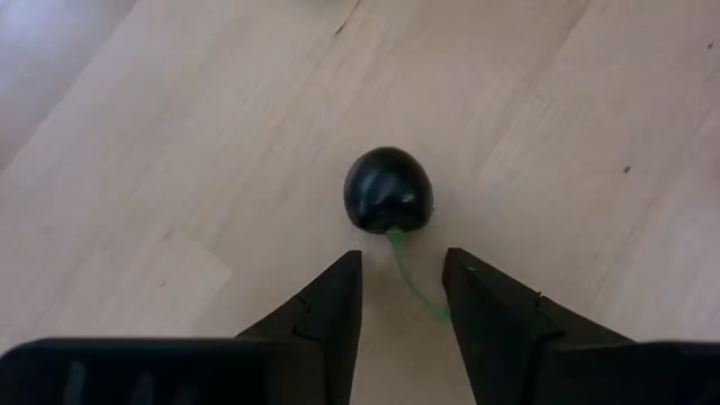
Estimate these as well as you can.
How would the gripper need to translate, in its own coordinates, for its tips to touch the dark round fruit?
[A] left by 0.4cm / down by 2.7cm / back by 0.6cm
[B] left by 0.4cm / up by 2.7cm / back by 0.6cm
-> [B]
